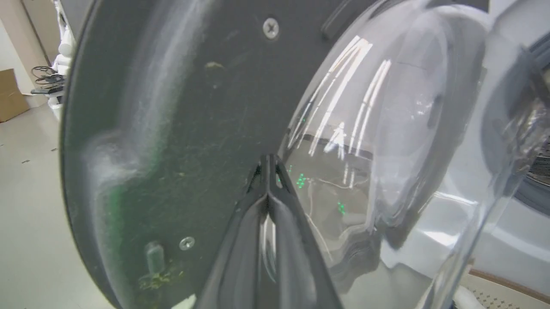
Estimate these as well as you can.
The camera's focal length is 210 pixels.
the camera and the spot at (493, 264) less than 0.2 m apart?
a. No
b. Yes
a. No
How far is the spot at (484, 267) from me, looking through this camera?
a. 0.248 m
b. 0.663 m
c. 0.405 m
c. 0.405 m
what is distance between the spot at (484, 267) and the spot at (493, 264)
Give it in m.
0.018 m
